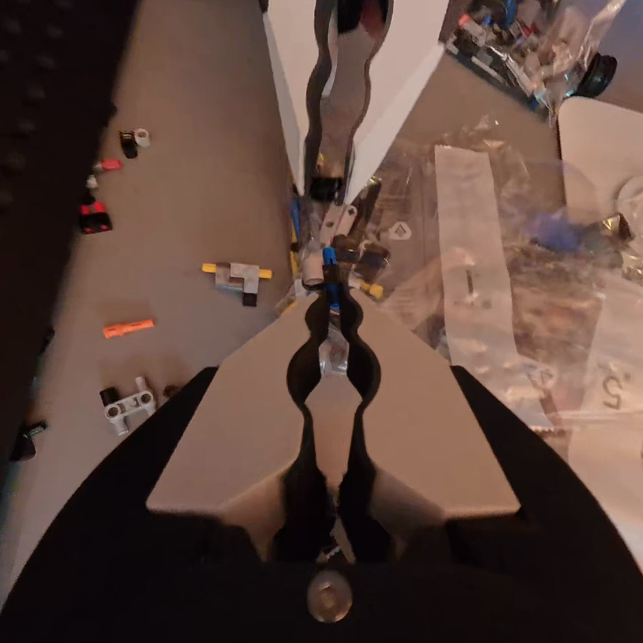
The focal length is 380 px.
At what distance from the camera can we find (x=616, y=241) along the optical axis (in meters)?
0.27

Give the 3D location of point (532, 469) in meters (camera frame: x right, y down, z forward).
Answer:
(0.039, 0.027, 0.068)

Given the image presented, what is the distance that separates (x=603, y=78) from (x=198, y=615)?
1.411 feet

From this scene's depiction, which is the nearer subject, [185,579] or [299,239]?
[185,579]

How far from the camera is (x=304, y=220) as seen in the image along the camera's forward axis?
0.762 feet

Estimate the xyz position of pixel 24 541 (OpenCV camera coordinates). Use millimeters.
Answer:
(-138, 103, 182)

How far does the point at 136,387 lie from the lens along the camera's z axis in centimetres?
20.9

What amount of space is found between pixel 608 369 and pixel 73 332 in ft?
1.02

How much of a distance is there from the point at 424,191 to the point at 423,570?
0.26m

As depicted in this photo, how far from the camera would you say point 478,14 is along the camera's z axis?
308mm

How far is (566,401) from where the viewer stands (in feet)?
0.72

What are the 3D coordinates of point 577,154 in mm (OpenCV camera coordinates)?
(211, -137, 311)

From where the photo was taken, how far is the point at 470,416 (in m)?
0.08

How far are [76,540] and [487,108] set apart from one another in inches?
14.43

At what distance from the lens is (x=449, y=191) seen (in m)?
0.27

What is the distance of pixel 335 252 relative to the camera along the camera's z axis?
0.778ft

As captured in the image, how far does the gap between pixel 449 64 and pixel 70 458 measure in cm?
38.0

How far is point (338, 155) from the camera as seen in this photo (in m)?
0.26
